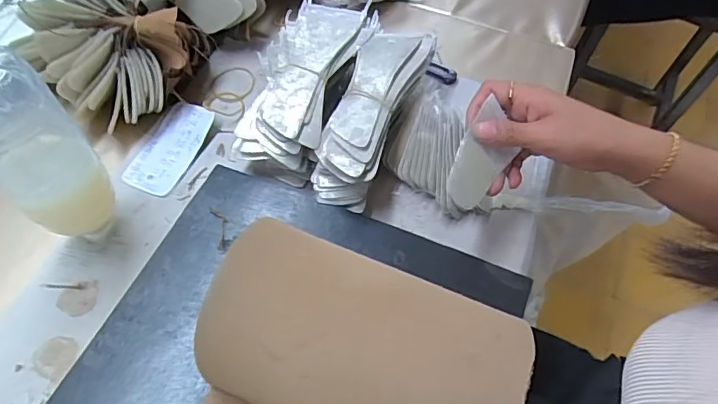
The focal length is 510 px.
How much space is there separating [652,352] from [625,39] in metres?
1.26

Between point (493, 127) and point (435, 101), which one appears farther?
point (435, 101)

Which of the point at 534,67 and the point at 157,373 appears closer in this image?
the point at 157,373

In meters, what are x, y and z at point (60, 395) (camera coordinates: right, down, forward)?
(-0.215, 0.140, 0.383)

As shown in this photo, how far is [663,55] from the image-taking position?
4.514 feet

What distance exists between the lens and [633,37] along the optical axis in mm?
1311

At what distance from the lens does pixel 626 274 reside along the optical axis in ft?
3.93

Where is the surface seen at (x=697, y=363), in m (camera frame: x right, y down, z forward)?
(0.167, 0.079, 0.250)

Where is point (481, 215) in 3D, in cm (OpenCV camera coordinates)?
(11.8, 1.2, 48.8)

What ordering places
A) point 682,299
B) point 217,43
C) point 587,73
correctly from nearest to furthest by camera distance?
point 217,43, point 682,299, point 587,73

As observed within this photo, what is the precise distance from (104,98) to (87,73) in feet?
0.09

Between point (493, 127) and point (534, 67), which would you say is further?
point (534, 67)

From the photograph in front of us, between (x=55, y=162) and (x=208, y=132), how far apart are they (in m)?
0.17

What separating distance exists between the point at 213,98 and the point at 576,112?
0.36 metres

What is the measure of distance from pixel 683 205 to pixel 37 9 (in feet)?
1.97

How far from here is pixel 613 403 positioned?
430 millimetres

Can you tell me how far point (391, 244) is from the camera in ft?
1.47

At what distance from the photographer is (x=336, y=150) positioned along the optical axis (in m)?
0.45

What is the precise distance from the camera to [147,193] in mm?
492

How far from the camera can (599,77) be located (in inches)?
55.34

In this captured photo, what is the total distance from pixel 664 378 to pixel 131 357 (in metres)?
0.36

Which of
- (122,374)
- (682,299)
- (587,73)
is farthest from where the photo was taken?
(587,73)

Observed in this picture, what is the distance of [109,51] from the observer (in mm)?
506
